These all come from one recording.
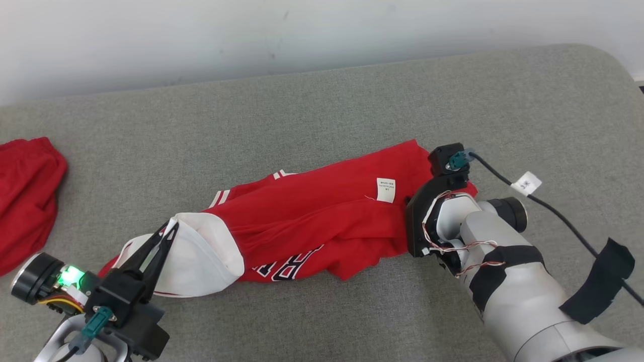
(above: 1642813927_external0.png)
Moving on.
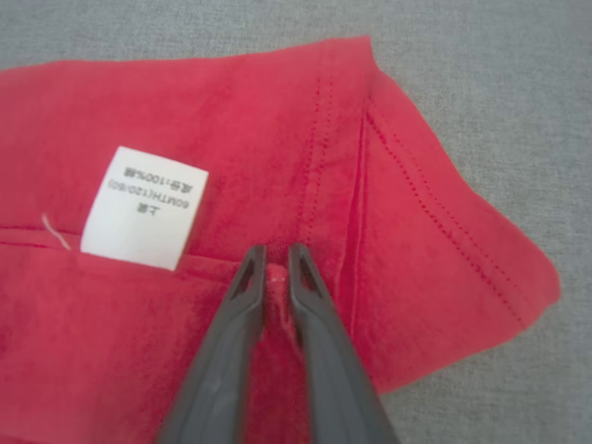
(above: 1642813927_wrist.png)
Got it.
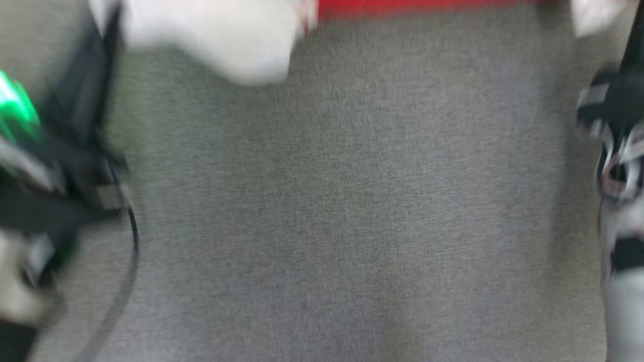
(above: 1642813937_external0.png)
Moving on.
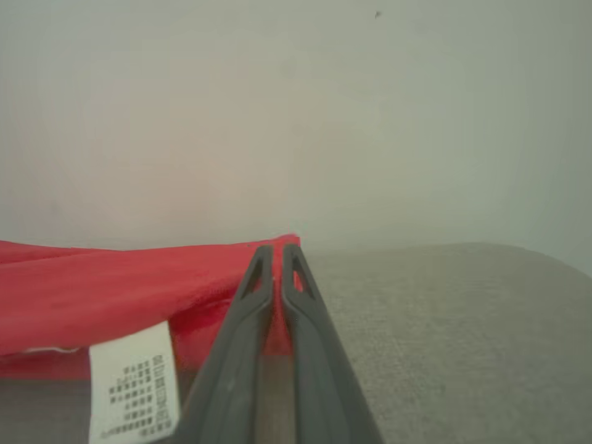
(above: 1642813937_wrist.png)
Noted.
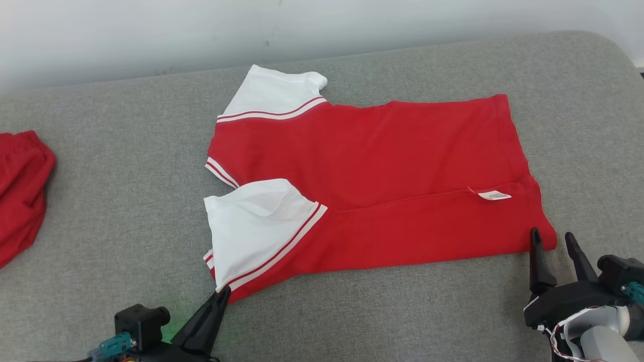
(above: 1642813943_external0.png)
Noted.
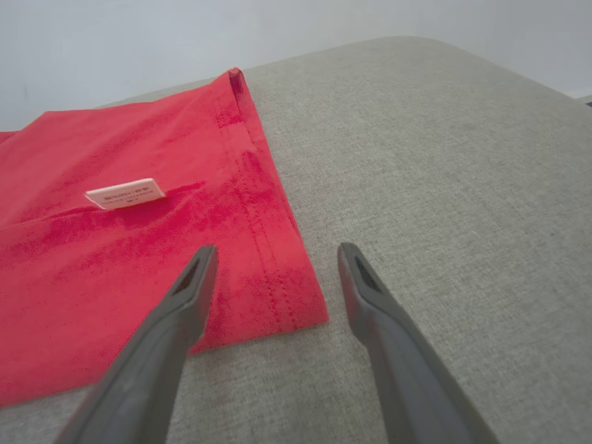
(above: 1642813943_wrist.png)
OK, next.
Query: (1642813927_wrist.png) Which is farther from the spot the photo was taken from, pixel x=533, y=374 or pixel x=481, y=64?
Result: pixel x=481, y=64
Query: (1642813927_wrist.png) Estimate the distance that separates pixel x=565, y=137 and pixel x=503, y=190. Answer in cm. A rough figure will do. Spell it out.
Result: five centimetres
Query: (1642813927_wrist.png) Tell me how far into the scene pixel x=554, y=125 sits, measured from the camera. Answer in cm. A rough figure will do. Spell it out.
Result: fourteen centimetres
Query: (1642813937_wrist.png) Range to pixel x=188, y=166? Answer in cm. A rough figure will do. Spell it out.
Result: thirty-four centimetres
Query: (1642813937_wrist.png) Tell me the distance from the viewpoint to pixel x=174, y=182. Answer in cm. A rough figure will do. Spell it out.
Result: thirty-four centimetres
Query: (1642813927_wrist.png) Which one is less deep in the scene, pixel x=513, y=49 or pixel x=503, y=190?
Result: pixel x=503, y=190
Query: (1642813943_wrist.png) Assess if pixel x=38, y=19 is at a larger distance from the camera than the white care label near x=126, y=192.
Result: yes
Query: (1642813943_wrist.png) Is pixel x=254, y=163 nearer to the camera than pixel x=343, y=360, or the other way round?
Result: pixel x=343, y=360
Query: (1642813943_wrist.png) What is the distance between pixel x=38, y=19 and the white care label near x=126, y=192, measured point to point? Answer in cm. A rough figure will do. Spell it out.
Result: forty centimetres
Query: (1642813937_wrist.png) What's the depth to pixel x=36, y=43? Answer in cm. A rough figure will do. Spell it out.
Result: twenty-seven centimetres
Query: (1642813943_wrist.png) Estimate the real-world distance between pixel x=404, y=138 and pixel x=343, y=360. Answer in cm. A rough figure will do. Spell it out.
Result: fourteen centimetres
